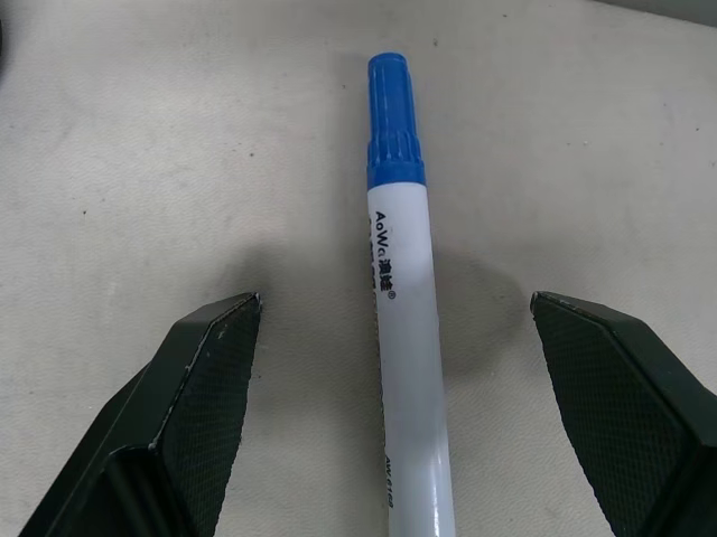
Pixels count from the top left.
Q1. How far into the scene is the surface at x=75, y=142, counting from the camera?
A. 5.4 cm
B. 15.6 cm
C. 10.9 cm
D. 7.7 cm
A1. C

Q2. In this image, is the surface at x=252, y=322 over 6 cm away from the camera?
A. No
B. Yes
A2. B

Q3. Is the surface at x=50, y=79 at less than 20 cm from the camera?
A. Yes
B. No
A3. A

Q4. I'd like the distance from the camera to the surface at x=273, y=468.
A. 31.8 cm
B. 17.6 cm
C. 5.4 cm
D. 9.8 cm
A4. D

